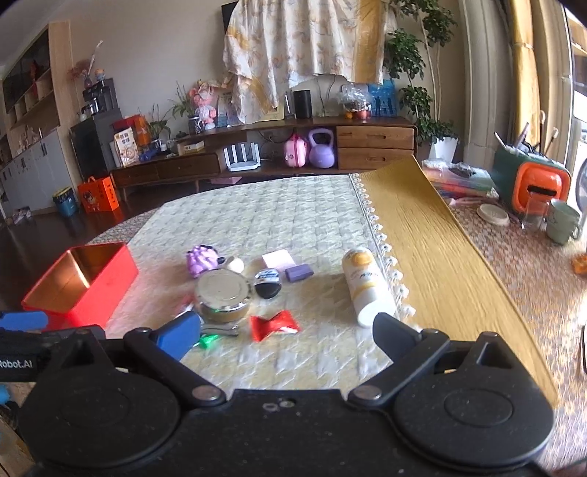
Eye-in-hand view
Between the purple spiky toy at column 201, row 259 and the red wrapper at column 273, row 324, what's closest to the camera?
the red wrapper
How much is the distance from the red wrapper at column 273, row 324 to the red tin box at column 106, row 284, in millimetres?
about 273 millimetres
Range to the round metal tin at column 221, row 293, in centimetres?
about 33.2 centimetres
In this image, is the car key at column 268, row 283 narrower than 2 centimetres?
nope
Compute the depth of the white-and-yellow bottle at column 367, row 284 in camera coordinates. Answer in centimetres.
about 30.4 centimetres
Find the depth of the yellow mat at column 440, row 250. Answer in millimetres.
about 407 millimetres
